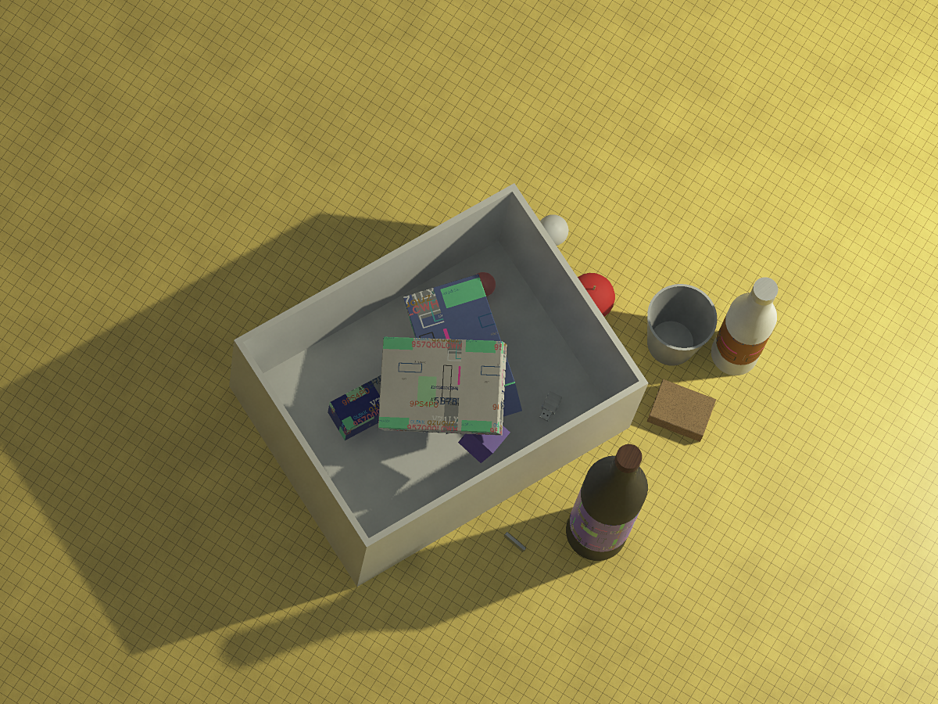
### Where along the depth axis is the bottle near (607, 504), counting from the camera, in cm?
437

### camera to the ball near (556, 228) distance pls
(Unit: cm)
466

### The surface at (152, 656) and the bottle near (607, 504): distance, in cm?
58

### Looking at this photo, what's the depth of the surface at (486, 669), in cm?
450

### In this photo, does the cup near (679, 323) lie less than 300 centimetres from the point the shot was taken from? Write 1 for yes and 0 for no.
0

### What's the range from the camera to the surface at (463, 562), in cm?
454

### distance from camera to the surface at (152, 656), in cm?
446

